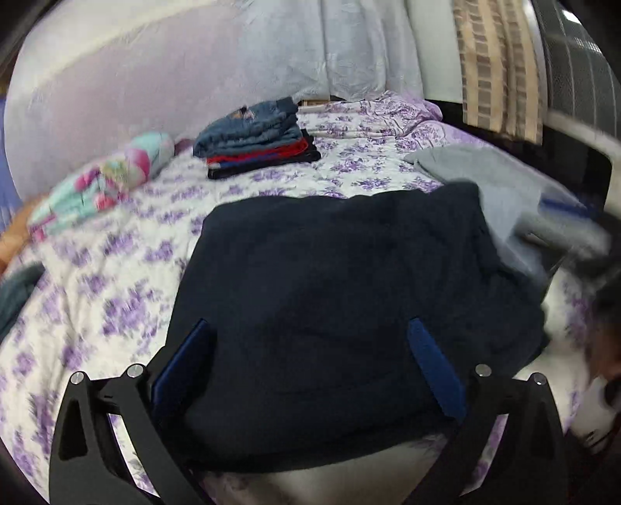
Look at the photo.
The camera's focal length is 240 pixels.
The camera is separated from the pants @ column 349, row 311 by 10.2 centimeters.
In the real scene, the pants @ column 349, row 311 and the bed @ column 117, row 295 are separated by 22.7 centimeters, point to point.
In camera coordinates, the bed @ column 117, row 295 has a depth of 18.2 centimeters.
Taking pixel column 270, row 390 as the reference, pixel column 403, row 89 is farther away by 67.5 centimeters.
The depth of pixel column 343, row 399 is 8.1 centimeters.
